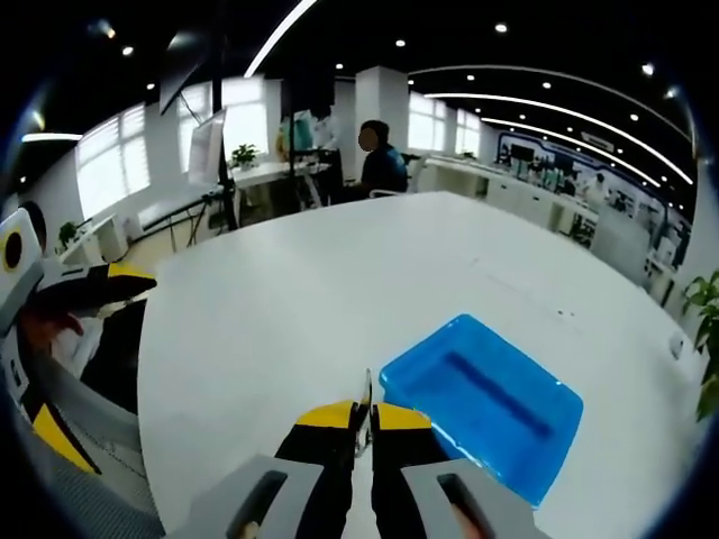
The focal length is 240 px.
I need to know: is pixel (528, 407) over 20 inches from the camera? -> No
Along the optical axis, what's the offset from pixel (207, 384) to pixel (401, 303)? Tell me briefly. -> Depth-wise, pixel (401, 303) exceeds pixel (207, 384) by 5.0 inches.
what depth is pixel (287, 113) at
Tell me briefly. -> Pixel (287, 113) sits 51.5 inches from the camera.
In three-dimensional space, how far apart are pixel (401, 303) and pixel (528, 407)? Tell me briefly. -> The Euclidean distance from pixel (401, 303) to pixel (528, 407) measures 8.5 inches.
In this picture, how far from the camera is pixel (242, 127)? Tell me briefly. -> Pixel (242, 127) has a depth from the camera of 118.2 inches.
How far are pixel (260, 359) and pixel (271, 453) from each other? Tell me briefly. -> Pixel (260, 359) and pixel (271, 453) are 4.4 inches apart.
